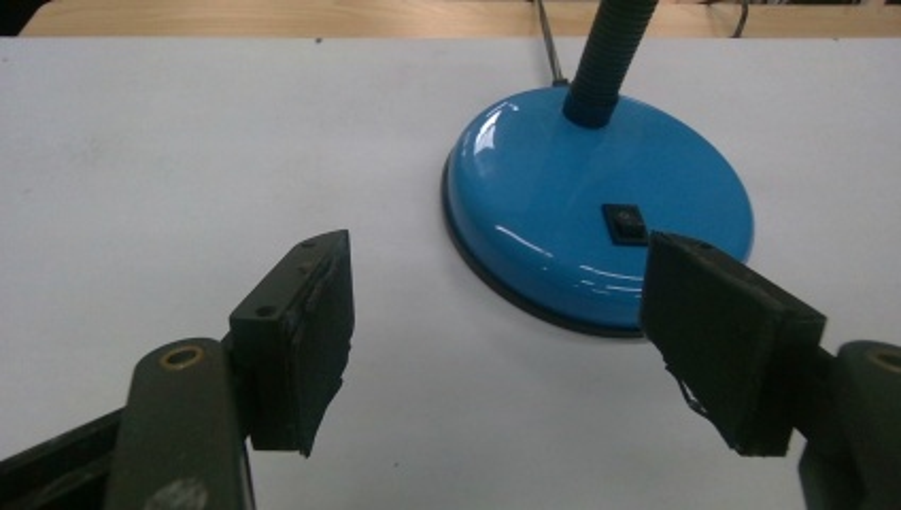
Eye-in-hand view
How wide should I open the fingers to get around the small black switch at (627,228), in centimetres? 1.5
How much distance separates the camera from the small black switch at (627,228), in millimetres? 182
